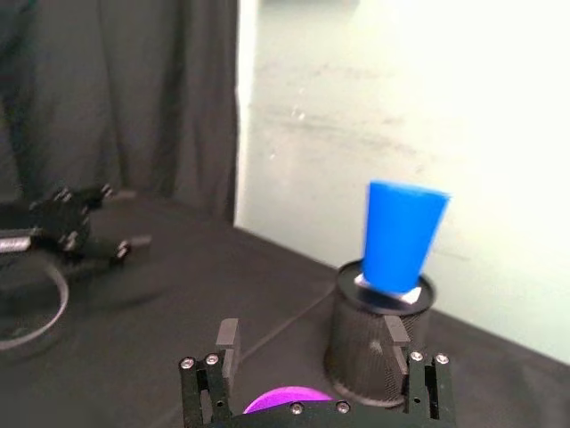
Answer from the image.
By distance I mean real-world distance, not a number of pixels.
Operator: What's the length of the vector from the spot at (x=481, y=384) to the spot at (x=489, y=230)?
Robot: About 396mm.
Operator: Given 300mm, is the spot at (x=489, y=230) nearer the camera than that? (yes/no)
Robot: No.
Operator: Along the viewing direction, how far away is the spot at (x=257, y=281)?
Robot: About 475mm.
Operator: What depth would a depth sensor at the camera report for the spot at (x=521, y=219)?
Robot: About 609mm.
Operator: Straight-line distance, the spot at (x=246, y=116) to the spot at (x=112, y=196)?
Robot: About 622mm.
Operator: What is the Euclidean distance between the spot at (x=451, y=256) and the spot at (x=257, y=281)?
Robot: About 433mm.
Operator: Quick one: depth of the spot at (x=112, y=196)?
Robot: About 395mm.
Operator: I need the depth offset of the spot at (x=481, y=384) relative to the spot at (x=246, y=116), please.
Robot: About -632mm.
